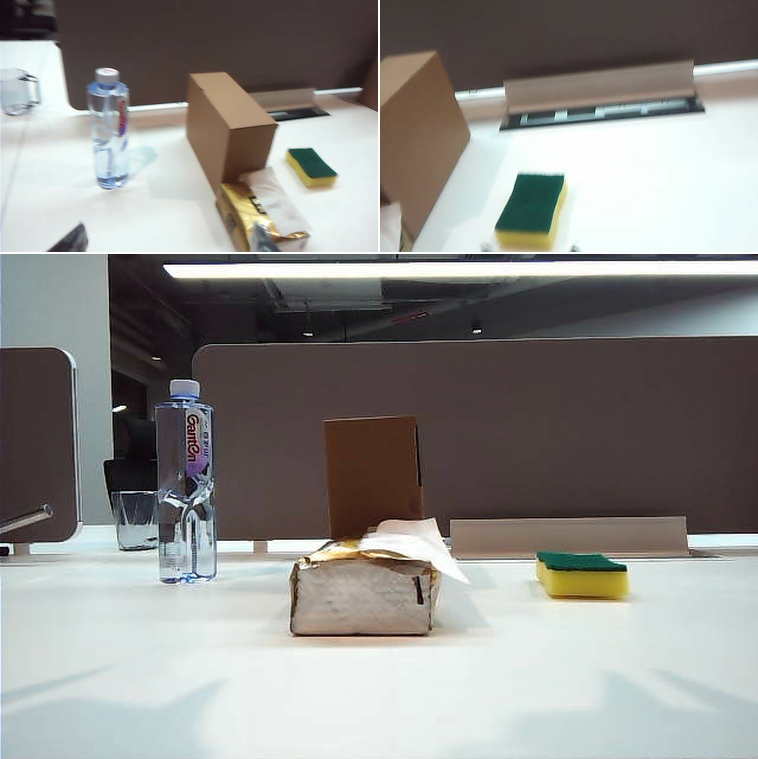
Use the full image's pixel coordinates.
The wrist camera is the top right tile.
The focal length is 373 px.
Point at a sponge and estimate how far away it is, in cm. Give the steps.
Pixel: (532, 209)
Edge pixels: (521, 247), (540, 173)
Apparent size = √((540 - 521)² + (247 - 173)²) = 76 px
Physical size ≈ 10.3 cm
Depth = focal length × physical size / apparent size = 373 × 10.3 / 76 = 50.6 cm
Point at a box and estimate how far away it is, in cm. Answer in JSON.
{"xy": [386, 137], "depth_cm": 45.6}
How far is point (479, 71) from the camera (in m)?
0.78
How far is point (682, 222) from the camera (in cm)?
45.7
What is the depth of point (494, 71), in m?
0.78
